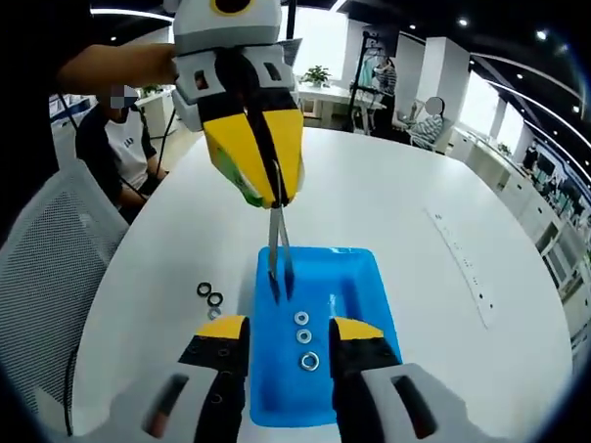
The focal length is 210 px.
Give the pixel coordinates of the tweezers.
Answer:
[274, 243]

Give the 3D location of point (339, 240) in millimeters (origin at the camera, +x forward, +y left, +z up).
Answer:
(300, -64, -27)

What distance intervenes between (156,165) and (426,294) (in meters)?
1.002

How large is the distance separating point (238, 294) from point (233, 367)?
165mm

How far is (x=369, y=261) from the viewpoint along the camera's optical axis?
0.210m

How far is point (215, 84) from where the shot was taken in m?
0.093

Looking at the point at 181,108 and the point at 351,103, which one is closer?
the point at 181,108

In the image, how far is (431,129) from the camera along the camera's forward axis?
1607 mm

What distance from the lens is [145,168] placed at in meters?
0.667

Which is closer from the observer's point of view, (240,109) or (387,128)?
(240,109)

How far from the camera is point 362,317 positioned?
0.201m

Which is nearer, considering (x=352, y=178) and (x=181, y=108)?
(x=181, y=108)

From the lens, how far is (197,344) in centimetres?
7.1

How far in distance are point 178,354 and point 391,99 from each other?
2.579m

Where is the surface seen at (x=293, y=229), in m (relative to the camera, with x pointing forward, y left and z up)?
(0.307, 0.004, -0.012)

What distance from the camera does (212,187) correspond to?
1.219 ft

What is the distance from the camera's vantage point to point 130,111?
0.540 m

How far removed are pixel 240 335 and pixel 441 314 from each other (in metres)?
0.269
